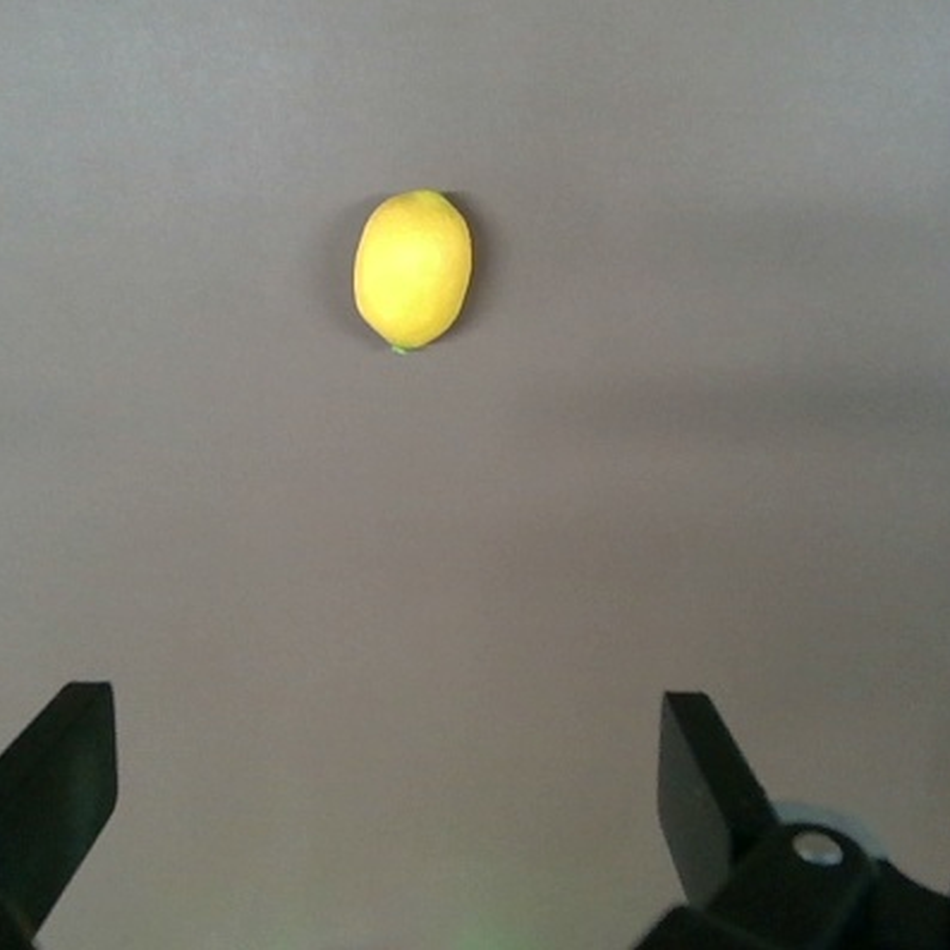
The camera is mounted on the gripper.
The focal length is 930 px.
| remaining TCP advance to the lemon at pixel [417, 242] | 13.0in. |
